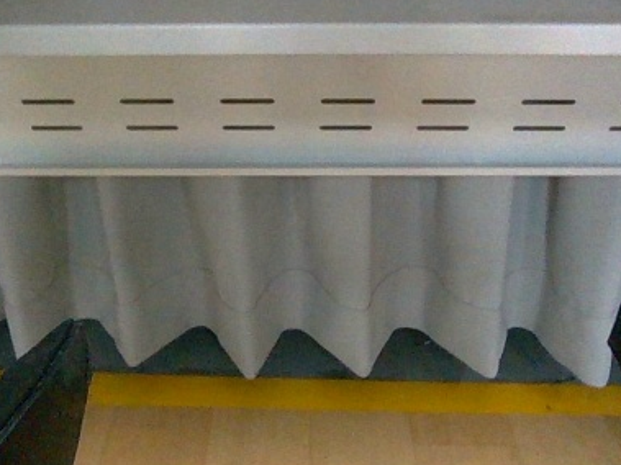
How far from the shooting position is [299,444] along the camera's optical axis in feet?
2.56

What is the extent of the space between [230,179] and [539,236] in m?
0.37

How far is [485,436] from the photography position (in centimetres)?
79.8

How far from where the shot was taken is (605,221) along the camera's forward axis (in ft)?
2.40

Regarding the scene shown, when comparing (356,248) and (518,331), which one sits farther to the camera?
(518,331)

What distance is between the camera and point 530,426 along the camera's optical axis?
811 millimetres

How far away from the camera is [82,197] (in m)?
0.75

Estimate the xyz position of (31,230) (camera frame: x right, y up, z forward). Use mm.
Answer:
(-318, 3, 727)

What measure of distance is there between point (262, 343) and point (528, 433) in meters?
0.33

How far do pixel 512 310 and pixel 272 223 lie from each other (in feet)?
1.04

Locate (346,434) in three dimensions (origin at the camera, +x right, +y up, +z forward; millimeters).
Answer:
(41, -237, 793)

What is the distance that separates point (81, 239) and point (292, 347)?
30.0 cm

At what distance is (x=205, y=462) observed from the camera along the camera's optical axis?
756 millimetres

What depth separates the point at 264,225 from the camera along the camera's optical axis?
0.74 meters

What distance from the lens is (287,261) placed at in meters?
0.79

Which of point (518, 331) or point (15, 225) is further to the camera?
point (518, 331)

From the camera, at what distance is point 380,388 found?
2.776 ft

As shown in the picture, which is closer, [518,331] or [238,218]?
[238,218]

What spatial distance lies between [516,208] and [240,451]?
16.73 inches

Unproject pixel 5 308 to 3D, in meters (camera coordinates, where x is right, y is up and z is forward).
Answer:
(-0.365, -0.091, 0.767)

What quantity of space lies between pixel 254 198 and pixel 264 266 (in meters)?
0.09
